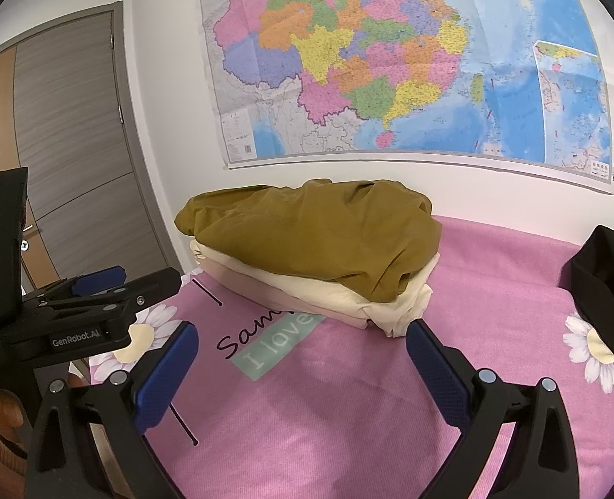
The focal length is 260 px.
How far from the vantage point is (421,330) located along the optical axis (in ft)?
0.31

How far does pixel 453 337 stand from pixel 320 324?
0.522 ft

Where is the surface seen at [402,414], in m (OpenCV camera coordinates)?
(0.084, 0.142, 0.178)

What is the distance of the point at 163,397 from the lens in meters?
0.07

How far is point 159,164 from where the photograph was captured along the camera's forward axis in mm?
1054

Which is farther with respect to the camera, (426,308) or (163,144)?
(163,144)

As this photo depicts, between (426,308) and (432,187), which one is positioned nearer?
(426,308)

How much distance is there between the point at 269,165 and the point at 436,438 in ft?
1.99

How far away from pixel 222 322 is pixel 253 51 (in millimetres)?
587

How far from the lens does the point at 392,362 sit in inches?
9.16

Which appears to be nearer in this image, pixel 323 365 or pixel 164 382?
pixel 164 382

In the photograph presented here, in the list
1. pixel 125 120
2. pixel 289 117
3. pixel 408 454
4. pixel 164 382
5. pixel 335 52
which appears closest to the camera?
pixel 164 382

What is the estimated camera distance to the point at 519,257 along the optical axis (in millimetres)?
296

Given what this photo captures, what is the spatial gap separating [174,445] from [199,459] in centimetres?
3.2

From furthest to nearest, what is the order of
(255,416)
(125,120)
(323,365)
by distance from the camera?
(125,120) → (323,365) → (255,416)

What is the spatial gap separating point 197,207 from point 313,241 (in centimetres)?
27.6

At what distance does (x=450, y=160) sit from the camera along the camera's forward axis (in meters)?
0.34

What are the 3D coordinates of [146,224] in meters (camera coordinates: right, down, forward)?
(-0.830, -0.134, 1.145)

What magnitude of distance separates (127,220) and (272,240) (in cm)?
113.8

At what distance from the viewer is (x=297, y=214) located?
31.6 centimetres

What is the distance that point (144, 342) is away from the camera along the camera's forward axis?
0.965 ft

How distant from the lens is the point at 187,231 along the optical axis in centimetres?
45.0

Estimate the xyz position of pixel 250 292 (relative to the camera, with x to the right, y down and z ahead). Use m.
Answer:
(-0.081, 0.061, 0.356)
